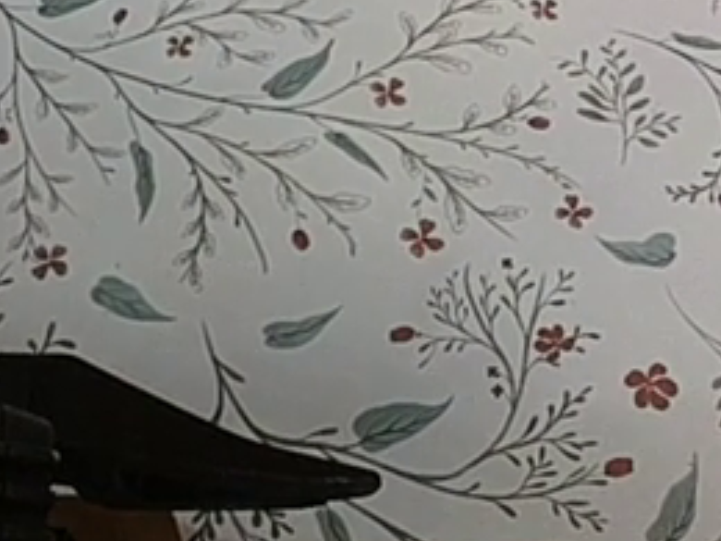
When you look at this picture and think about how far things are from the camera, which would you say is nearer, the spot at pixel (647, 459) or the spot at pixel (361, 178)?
The spot at pixel (647, 459).
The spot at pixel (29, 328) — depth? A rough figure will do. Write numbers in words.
Thirty-two centimetres.
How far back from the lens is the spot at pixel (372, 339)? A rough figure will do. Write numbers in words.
Thirty-one centimetres.
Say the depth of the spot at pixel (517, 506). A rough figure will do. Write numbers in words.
Twenty-nine centimetres.
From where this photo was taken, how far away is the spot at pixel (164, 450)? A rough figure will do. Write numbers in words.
Nineteen centimetres.
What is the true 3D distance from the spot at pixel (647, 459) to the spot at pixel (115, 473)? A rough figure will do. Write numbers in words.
Seventeen centimetres.
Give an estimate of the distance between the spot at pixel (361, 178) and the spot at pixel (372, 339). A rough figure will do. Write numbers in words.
Six centimetres.
